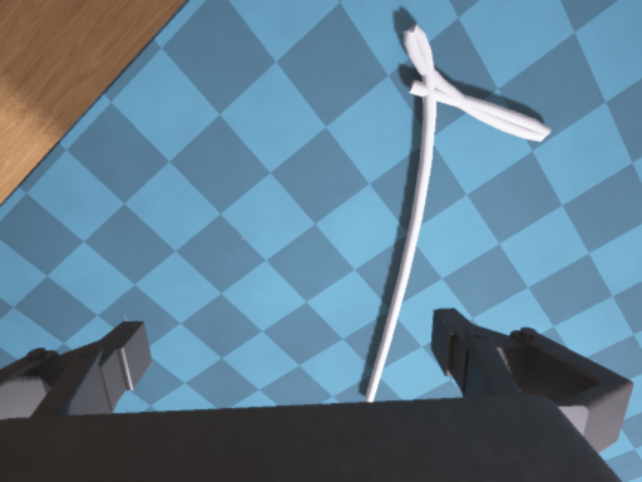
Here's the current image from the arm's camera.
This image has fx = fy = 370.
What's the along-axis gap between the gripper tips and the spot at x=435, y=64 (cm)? Around 8.4 centimetres.
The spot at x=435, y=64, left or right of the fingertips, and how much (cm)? 7.1 centimetres right.
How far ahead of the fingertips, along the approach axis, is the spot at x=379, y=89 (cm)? Around 8.7 centimetres.
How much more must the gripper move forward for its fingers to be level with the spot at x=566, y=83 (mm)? Around 82 millimetres.
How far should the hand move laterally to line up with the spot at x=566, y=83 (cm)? 13.9 centimetres right.
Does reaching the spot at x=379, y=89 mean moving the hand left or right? Right.
